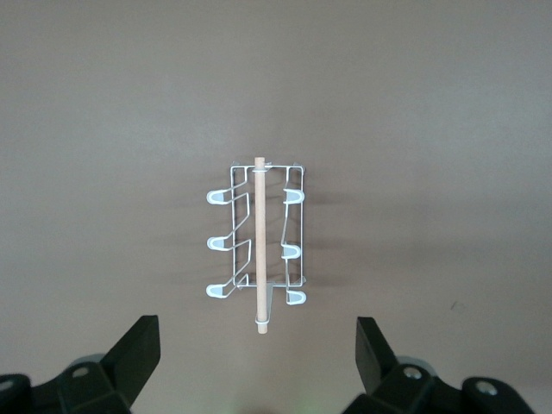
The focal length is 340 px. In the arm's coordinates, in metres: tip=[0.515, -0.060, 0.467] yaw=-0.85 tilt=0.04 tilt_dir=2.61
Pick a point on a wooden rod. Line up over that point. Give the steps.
Wooden rod: at (260, 159)
Spot straight below the gripper: (282, 218)
Offset right in the picture ~ -0.023 m
Offset up in the picture ~ 0.101 m
Picture right, in the arm's axes = (cos(yaw), sin(yaw)) = (cos(-0.85), sin(-0.85)) = (0.660, -0.751)
Picture up, in the arm's axes = (-sin(yaw), cos(yaw)) = (0.751, 0.660)
Move = offset right * picture right + offset up * picture up = -0.023 * (0.660, -0.751) + 0.101 * (0.751, 0.660) = (0.061, 0.084) m
Goal = tip + move = (0.515, -0.060) + (0.061, 0.084) = (0.576, 0.024) m
Length of the move = sqrt(0.061**2 + 0.084**2) = 0.104 m
Already lined up (within 0.02 m)? 0.104 >= 0.02, so no
